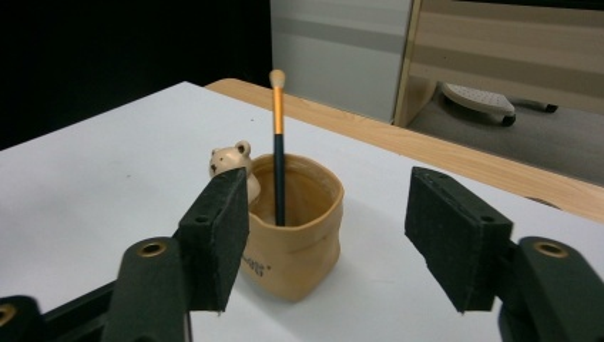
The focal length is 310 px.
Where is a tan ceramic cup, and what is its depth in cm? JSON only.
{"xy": [292, 252], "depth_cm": 18.3}
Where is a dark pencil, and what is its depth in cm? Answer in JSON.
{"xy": [279, 160], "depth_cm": 20.7}
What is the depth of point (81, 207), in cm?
30.0
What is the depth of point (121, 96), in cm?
107.7
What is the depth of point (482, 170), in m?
0.365
